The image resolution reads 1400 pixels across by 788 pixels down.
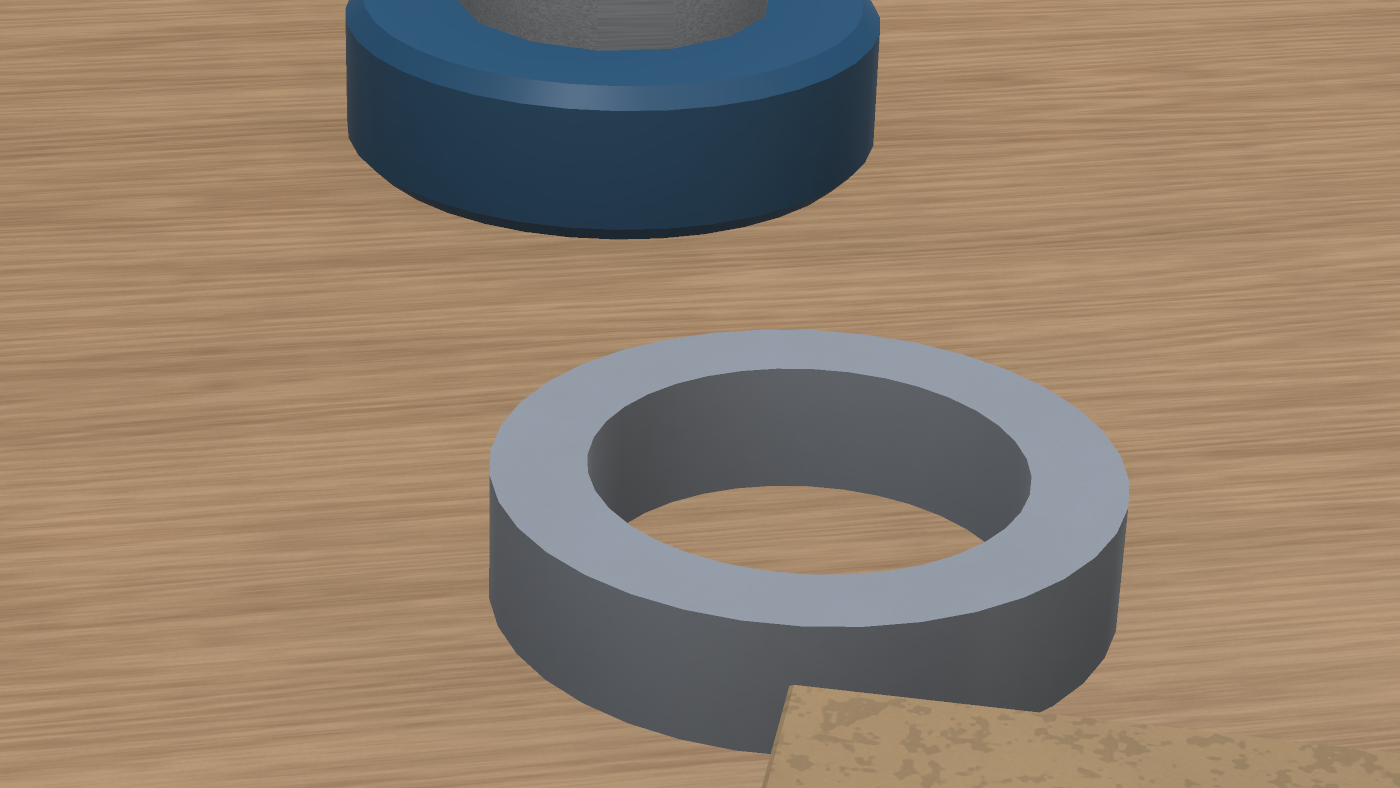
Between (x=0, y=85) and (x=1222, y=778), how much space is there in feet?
1.347

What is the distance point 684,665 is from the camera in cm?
53.0

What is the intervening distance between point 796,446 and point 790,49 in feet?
0.454

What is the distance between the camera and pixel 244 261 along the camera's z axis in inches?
27.50

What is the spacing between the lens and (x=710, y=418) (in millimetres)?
606

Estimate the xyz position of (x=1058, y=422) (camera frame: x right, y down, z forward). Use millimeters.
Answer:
(63, 5, 589)

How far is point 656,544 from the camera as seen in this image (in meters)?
0.545

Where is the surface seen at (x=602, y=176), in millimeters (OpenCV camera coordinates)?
(-21, -46, 704)

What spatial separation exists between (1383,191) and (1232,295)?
2.87 inches

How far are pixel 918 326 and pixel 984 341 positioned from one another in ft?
0.047

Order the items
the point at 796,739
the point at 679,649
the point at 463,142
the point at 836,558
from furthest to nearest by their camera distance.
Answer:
the point at 463,142 > the point at 836,558 > the point at 679,649 > the point at 796,739

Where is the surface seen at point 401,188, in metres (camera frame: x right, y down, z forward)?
(-0.065, -0.045, 0.730)

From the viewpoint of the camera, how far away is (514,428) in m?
0.580

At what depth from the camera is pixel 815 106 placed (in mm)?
718

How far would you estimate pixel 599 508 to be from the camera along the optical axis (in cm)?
55.5

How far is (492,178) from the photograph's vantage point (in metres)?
0.710

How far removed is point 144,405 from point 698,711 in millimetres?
156

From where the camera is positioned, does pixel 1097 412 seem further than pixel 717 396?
Yes

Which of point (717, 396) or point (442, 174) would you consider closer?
point (717, 396)

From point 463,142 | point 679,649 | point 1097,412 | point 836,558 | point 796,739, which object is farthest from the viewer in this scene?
point 463,142

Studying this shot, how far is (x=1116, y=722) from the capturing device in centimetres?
48.8
